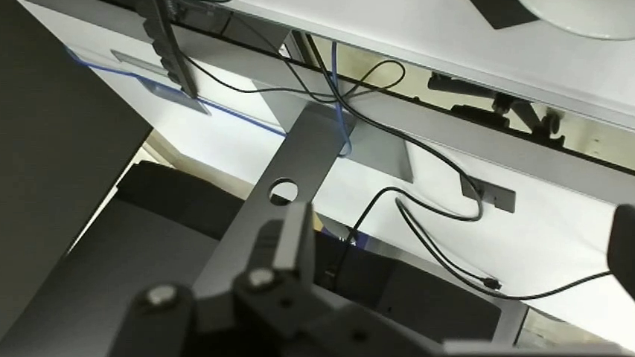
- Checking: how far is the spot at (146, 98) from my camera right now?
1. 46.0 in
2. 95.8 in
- 1
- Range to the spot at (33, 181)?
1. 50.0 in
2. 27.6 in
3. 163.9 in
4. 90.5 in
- 1
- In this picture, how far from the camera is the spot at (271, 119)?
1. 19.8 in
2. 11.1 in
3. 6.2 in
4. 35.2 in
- 4
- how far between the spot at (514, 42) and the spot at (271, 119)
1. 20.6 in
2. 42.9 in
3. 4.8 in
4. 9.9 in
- 1
